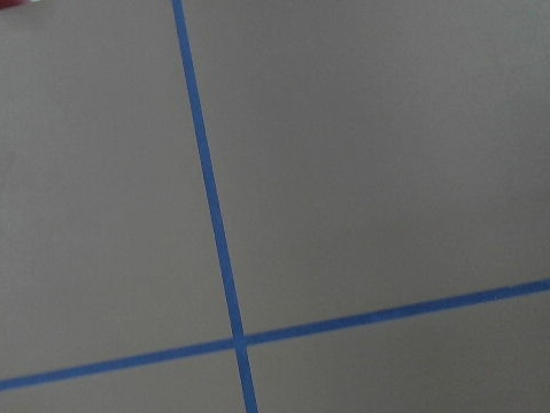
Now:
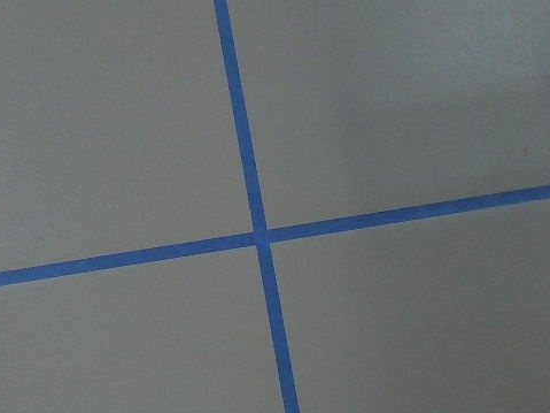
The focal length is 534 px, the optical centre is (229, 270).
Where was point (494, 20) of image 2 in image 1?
out of view
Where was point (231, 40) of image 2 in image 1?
out of view
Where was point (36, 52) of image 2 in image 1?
out of view
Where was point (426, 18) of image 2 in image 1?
out of view
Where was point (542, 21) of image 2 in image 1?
out of view
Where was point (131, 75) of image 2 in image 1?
out of view
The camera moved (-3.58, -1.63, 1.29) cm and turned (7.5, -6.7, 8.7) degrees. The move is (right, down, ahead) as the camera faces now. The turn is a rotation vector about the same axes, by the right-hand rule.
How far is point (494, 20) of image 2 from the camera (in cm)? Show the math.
Match in image 1: out of view, so can't triangulate
Estimated depth ≈ 41.6 cm
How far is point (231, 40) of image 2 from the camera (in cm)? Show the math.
Match in image 1: out of view, so can't triangulate
Estimated depth ≈ 41.4 cm
